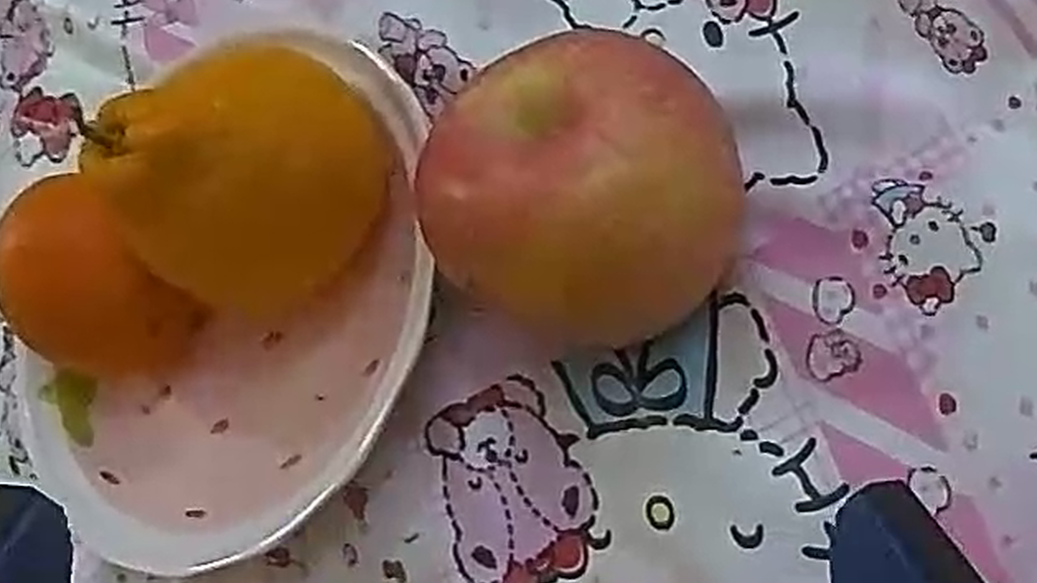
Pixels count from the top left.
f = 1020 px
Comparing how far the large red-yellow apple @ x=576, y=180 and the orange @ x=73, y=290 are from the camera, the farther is the orange.
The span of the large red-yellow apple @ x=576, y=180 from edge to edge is 82 millimeters.
